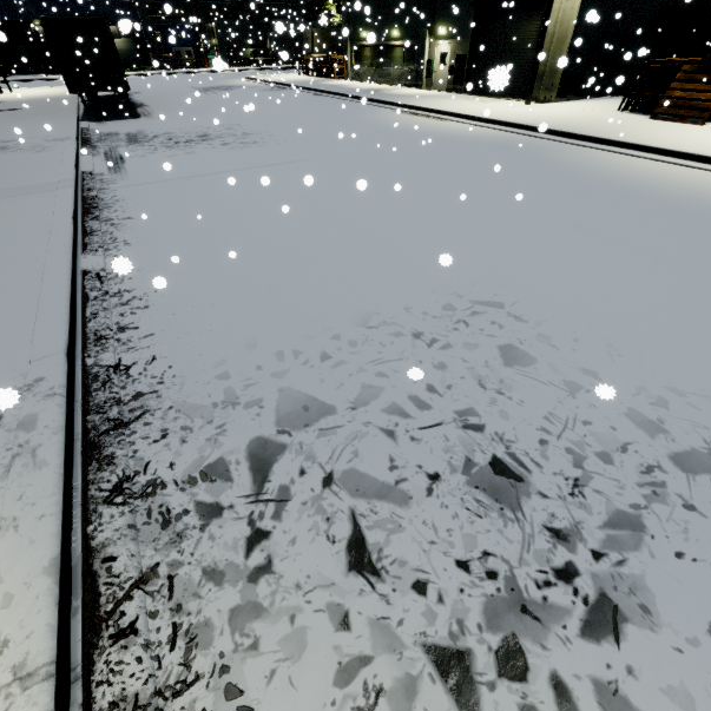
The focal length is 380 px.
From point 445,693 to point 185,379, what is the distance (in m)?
3.57

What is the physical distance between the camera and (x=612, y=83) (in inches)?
832

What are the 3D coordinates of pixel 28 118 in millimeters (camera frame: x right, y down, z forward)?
(-15991, -11588, 18626)

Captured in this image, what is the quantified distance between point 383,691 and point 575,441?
254 centimetres

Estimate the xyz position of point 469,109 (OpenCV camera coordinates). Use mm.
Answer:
(5514, -11876, 18335)

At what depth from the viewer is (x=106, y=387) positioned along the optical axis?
400 cm

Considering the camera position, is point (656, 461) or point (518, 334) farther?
point (518, 334)

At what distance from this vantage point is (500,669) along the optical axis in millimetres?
2192

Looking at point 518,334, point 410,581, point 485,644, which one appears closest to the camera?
point 485,644

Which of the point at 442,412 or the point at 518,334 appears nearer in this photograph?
the point at 442,412

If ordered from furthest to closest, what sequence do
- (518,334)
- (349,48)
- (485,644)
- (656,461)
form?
(349,48) > (518,334) > (656,461) > (485,644)

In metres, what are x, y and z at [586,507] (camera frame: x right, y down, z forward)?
(1.81, 1.20, 2.94)

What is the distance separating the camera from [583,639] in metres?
2.29

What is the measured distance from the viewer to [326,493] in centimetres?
309

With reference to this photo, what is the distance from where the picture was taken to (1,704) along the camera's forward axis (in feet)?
6.17

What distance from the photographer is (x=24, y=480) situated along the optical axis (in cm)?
289

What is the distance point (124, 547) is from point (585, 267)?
273 inches

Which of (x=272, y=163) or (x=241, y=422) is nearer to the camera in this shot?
(x=241, y=422)

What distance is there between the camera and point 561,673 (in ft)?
7.10

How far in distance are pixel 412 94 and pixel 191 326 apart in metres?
25.0

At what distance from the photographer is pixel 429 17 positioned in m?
24.7

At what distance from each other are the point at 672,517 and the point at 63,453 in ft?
16.0

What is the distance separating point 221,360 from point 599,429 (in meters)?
4.02
